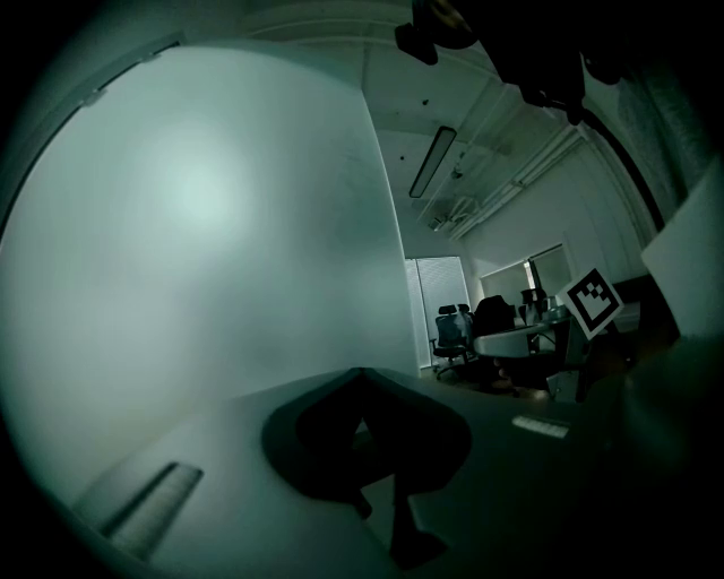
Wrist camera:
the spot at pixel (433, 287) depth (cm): 338
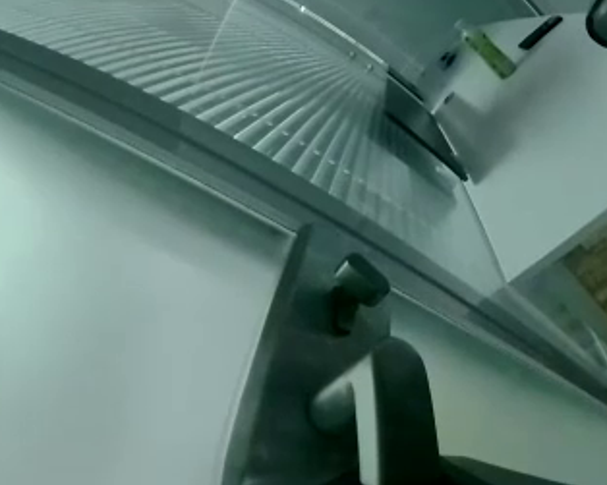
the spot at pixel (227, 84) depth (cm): 41
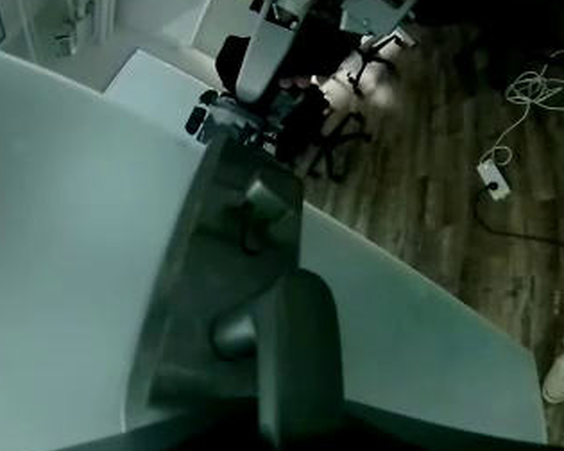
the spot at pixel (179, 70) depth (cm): 335
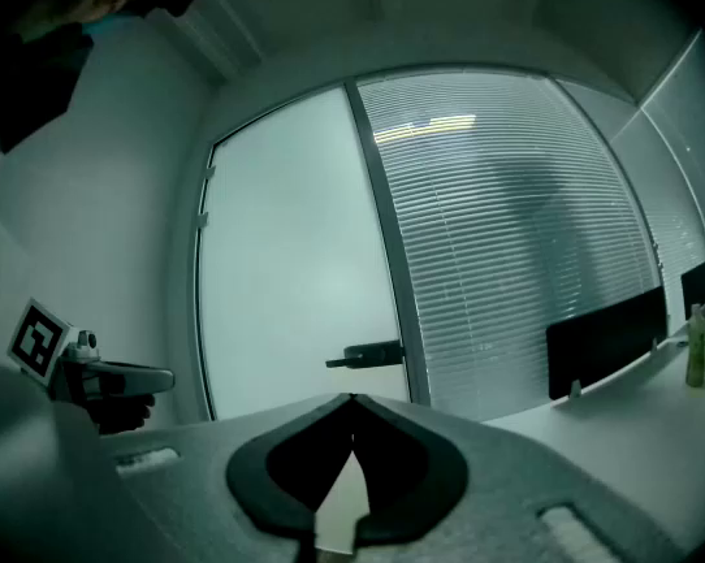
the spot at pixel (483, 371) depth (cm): 48
